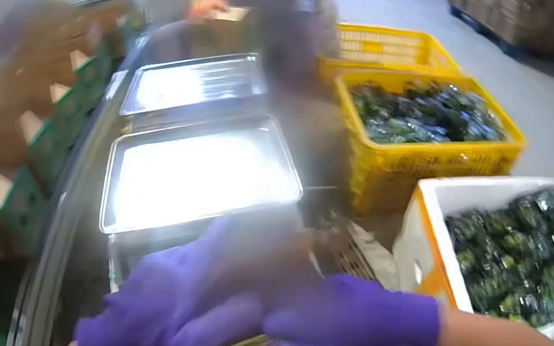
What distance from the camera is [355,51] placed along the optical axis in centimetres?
148.2

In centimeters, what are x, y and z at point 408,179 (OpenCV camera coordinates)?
(36.9, 1.7, 90.9)

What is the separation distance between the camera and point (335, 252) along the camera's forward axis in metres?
0.691

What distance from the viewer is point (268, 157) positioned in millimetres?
608

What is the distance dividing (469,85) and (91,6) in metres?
1.357

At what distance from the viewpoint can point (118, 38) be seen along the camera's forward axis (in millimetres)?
954

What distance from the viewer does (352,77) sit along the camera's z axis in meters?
0.979

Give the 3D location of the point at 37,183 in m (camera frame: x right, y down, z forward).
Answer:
(-0.463, 0.015, 0.533)

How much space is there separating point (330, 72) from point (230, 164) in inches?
25.38

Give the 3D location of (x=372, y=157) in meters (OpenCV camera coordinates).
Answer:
(0.240, -0.039, 0.835)

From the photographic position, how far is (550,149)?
116.0 cm

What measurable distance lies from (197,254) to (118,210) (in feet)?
1.094

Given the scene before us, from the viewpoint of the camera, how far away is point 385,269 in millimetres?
920

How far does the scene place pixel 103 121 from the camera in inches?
32.95

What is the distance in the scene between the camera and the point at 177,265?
23.8cm
